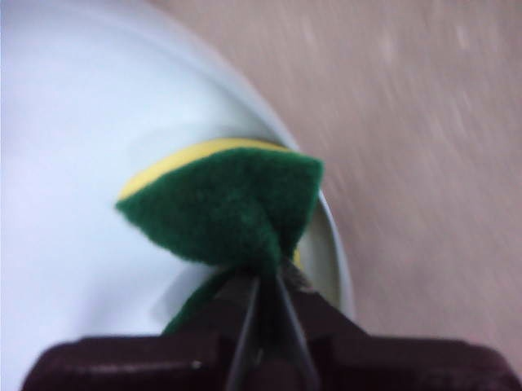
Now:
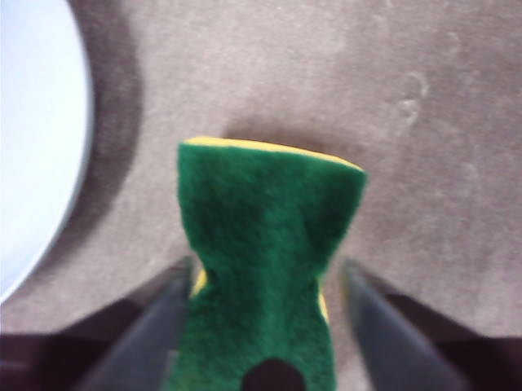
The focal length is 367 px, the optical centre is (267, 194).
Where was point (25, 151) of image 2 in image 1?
[89, 162]
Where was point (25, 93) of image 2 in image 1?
[100, 126]
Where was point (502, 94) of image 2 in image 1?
[374, 199]
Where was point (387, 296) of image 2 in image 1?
on the gripper
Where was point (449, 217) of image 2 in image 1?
[341, 258]
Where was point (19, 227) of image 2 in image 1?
[72, 211]
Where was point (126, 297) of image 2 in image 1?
on the gripper
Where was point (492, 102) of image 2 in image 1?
[369, 202]
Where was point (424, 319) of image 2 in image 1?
on the gripper
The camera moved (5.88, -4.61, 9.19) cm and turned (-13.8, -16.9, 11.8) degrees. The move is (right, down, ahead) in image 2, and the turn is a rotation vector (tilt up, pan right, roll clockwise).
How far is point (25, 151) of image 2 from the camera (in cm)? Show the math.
In image 1: (89, 162)
Lens distortion: small
With the camera's turn undone = (89, 162) rotated by (13.8, 16.9, -11.8) degrees = (193, 102)
Shift in x = 193 − 25 = 168 px
Pixels from centre = 193 − 267 = -74 px
Depth = (focal length × move right − pixels from centre × move ahead) ÷ shift = (367 × 5.88 − (-74) × 9.19) ÷ 168 = (2157.96 − (-680.06)) ÷ 168 = 2838.02 ÷ 168 = 16.9 cm
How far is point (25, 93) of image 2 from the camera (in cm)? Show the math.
In image 1: (100, 126)
Lens distortion: small
With the camera's turn undone = (100, 126) rotated by (13.8, 16.9, -11.8) degrees = (193, 64)
Shift in x = 193 − 25 = 168 px
Pixels from centre = 193 − 267 = -74 px
Depth = (focal length × move right − pixels from centre × move ahead) ÷ shift = (367 × 5.88 − (-74) × 9.19) ÷ 168 = (2157.96 − (-680.06)) ÷ 168 = 2838.02 ÷ 168 = 16.9 cm
